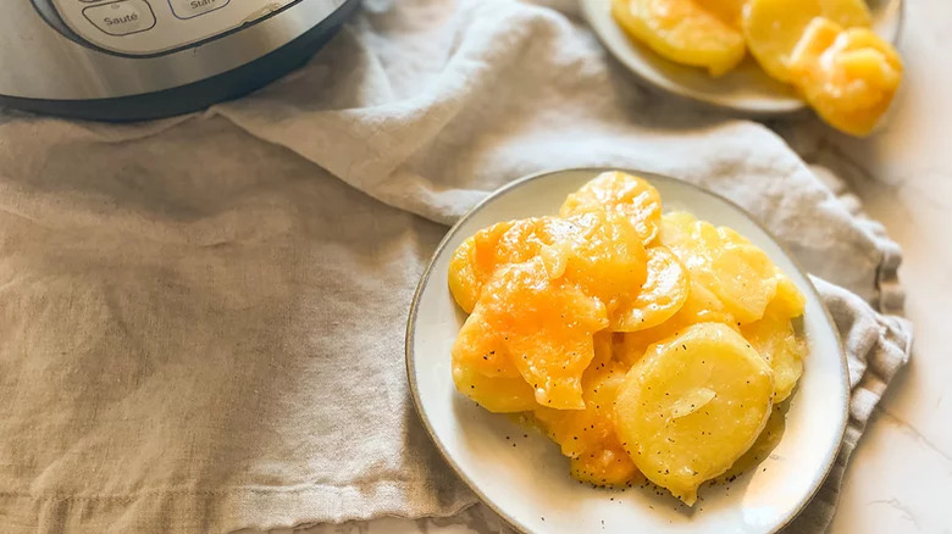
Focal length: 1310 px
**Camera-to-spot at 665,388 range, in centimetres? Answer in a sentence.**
The spot at 665,388 sits about 48.5 centimeters away.

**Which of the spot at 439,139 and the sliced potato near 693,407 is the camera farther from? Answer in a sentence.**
My answer is the spot at 439,139.

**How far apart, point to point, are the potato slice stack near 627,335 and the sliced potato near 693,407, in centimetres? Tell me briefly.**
approx 4.2 centimeters

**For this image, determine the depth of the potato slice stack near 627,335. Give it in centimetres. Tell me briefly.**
Approximately 50.9 centimeters.

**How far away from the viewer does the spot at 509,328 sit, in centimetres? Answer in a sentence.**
That's 49.1 centimeters.

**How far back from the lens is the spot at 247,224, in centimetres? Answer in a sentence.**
I'd say 57.0 centimeters.

